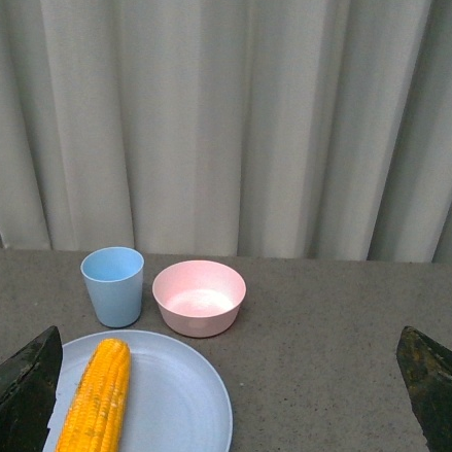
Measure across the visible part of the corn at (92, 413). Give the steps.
Physical size ≈ 4.9 cm
Edge pixels: (69, 409), (123, 419)
Size in pixels = √((123 - 69)² + (419 - 409)²) = 55 px
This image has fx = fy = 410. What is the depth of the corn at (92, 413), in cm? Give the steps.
Distance from the camera = focal length × physical size / size in pixels = 410 × 4.9 / 55 = 36.5 cm
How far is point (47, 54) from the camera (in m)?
0.519
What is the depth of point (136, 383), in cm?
44.4
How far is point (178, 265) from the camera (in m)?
0.572
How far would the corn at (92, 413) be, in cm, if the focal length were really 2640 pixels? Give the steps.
Distance from the camera = focal length × physical size / size in pixels = 2640 × 4.9 / 55 = 235.2 cm
